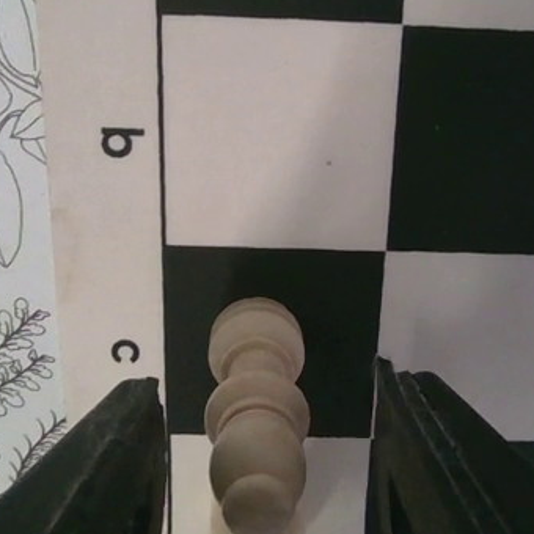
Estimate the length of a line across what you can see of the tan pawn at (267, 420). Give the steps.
Actual size: about 1.5 cm
Edge pixels: (204, 420), (308, 420)
Apparent size = 308 - 204 = 104 px
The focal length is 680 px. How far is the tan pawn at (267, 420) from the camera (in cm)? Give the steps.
Distance = focal length * actual size / apparent size = 680 * 1.5 / 104 = 9.8 cm
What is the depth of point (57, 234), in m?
0.111
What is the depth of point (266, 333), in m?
0.107
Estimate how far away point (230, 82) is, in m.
0.105
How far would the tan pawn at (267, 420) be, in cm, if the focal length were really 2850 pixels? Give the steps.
Distance = focal length * actual size / apparent size = 2850 * 1.5 / 104 = 41.1 cm
